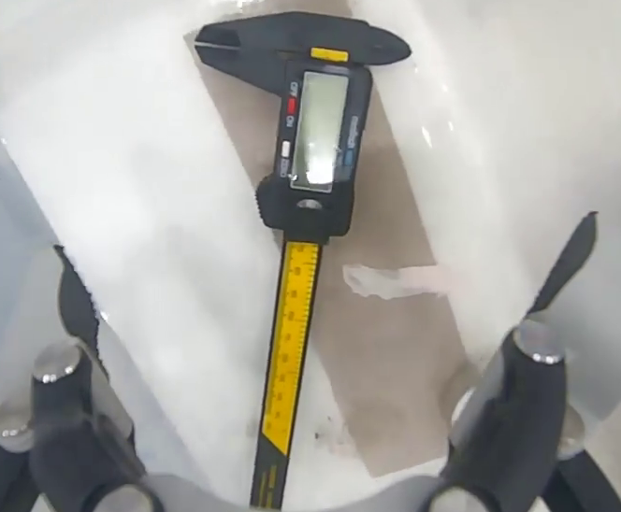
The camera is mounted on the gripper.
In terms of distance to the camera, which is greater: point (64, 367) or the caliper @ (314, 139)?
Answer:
the caliper @ (314, 139)
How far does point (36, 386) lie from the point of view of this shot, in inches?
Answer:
approx. 3.2 in
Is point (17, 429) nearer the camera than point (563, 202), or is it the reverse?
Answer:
point (17, 429)
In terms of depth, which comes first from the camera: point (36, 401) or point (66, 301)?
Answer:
point (36, 401)
